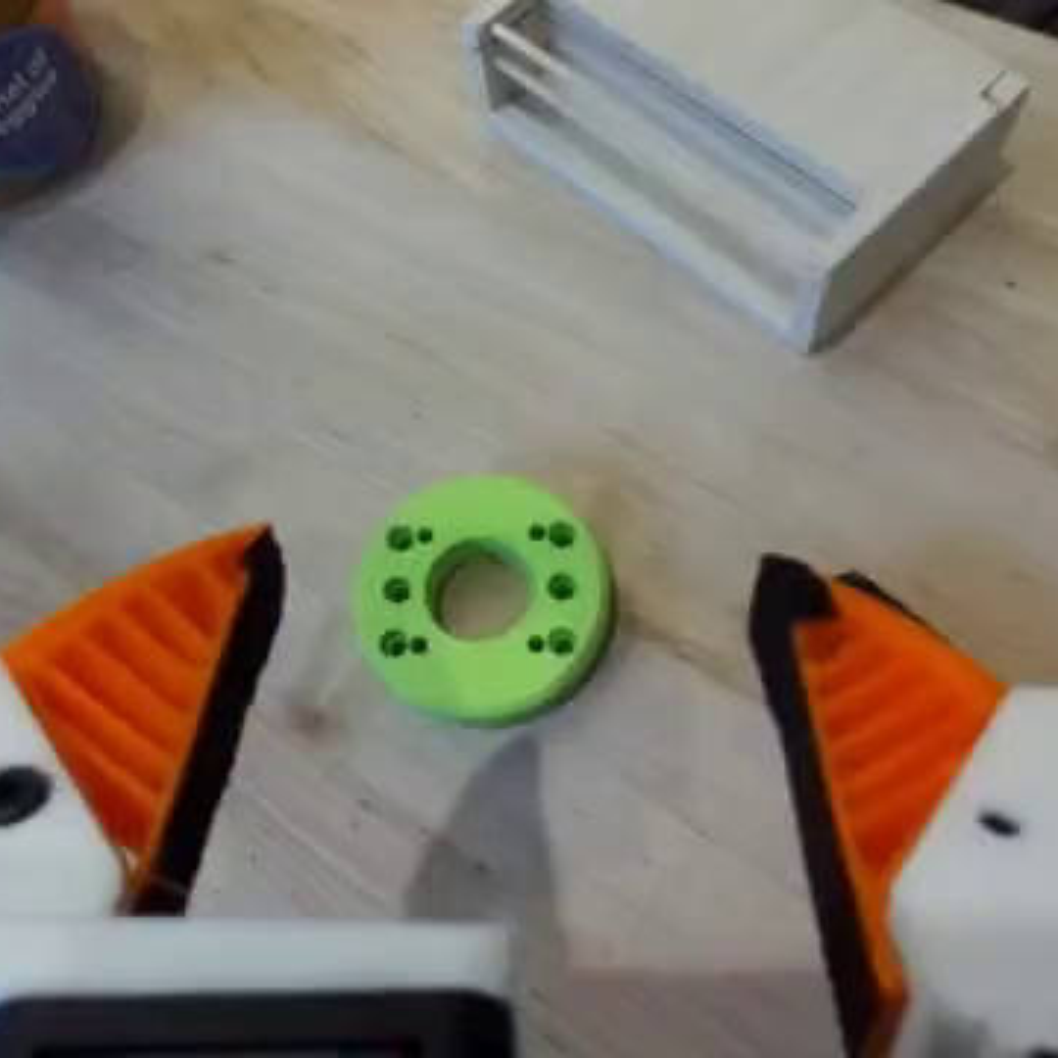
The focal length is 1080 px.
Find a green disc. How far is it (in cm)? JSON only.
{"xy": [474, 680], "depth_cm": 35.6}
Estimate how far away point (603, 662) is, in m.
0.372
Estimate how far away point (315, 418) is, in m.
0.427
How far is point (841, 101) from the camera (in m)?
0.385
